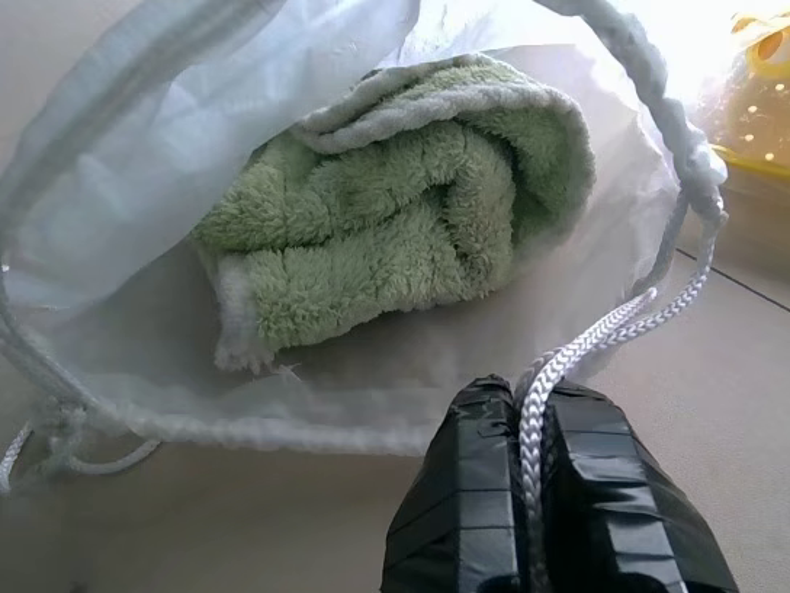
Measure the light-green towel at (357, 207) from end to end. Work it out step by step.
True span ~ 10.6 cm
Endpoints: (205, 257), (585, 133)
Span in the image = sqrt((585 - 205)**2 + (257 - 133)**2) = 400 px
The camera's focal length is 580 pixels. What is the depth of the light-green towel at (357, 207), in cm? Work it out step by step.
Depth = focal length * true span / span in the image = 580 * 10.6 / 400 = 15.4 cm
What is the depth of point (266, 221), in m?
0.147
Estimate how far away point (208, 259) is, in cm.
15.4
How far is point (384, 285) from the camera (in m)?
0.164
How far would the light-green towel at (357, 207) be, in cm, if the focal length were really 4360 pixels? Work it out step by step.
Depth = focal length * true span / span in the image = 4360 * 10.6 / 400 = 115.5 cm
